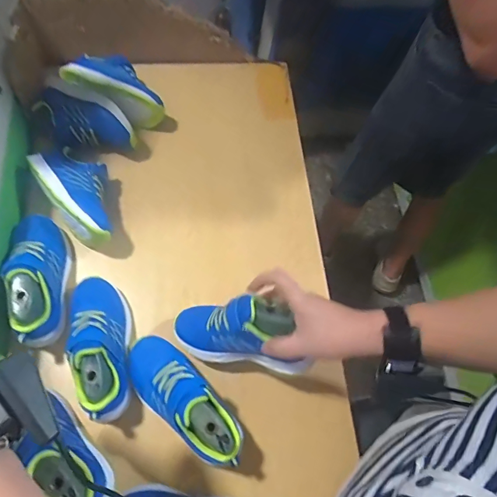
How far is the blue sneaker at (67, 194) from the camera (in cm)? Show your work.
Edges: (43, 151), (103, 241)
Physical span parallel to the image plane: about 16.8 cm
Span in the image = sqrt((103 - 43)^2 + (241 - 151)^2) = 108 px
Focal length: about 400 px
Depth = focal length * physical span / span in the image = 400 * 16.8 / 108 = 62.2 cm
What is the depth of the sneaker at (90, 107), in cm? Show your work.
Edges: (40, 95), (134, 146)
Physical span parallel to the image plane: about 17.9 cm
Span in the image = sqrt((134 - 40)^2 + (146 - 95)^2) = 107 px
Depth = focal length * physical span / span in the image = 400 * 17.9 / 107 = 66.9 cm
